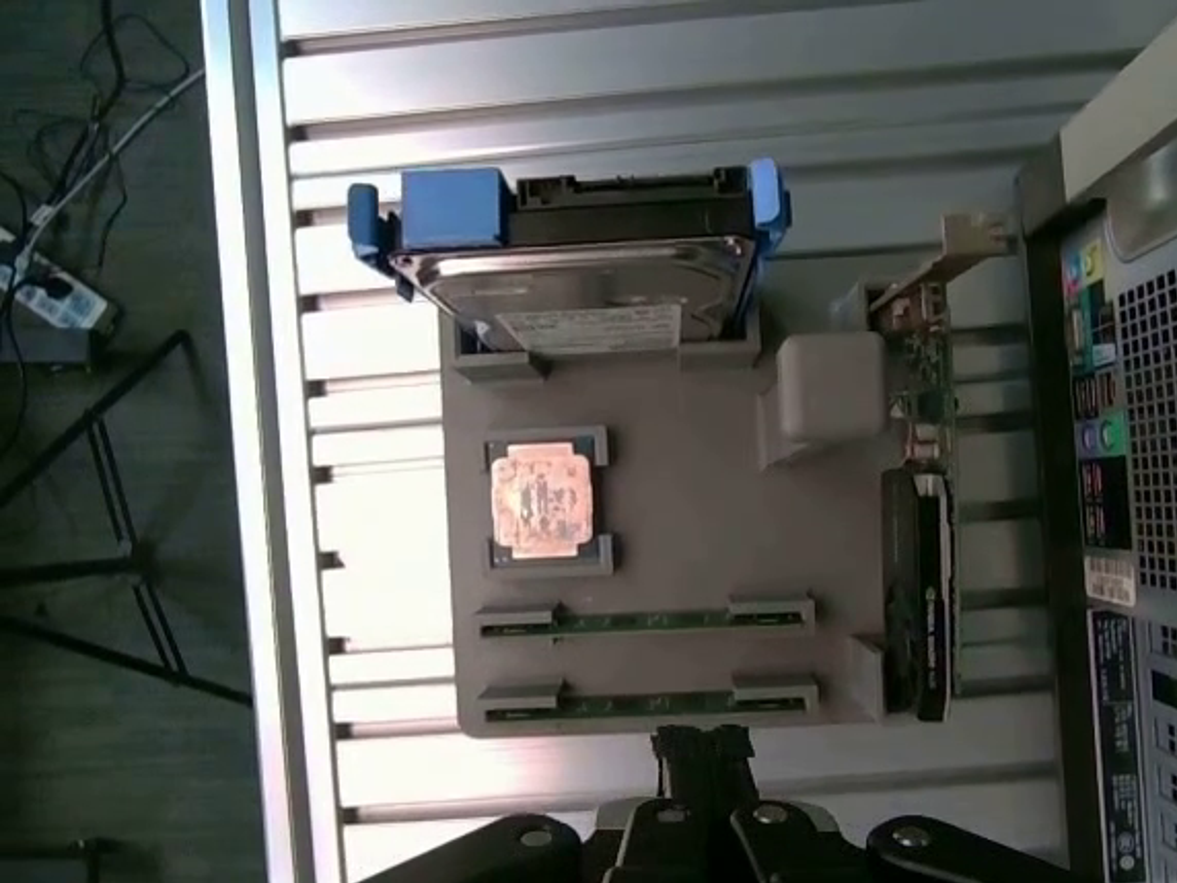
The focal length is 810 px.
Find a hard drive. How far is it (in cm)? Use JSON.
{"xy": [556, 268], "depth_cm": 22.2}
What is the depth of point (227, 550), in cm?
122.3
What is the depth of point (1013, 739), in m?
0.365
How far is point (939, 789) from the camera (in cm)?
36.6
